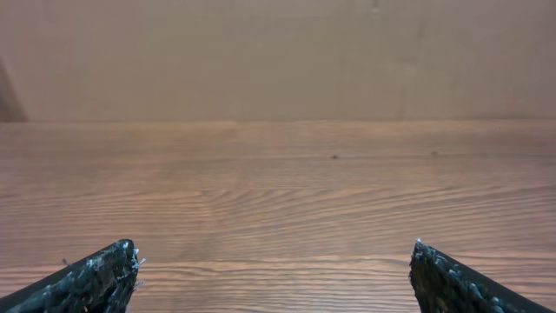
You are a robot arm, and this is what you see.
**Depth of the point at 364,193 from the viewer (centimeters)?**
About 40.2 cm from the camera.

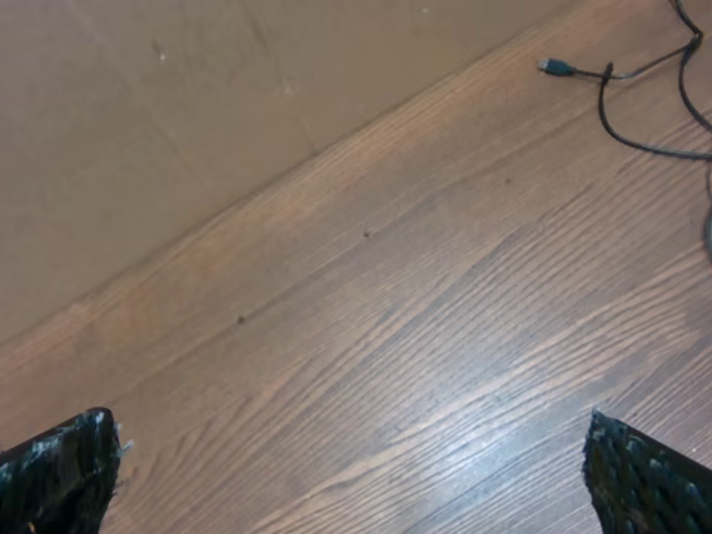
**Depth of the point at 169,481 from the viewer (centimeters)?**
About 51.0 cm from the camera.

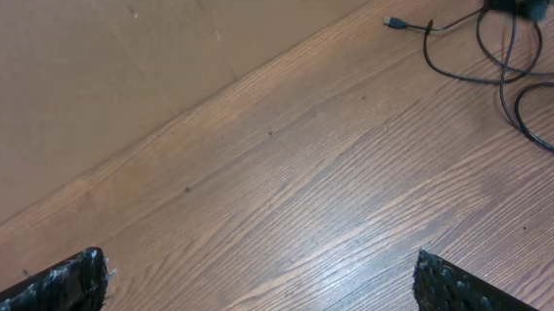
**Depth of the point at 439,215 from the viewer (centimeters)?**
About 46.4 cm from the camera.

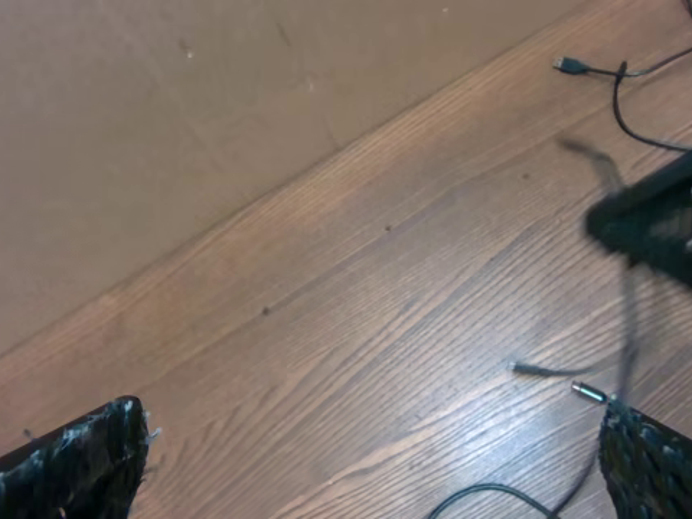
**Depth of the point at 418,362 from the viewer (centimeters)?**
About 49.8 cm from the camera.

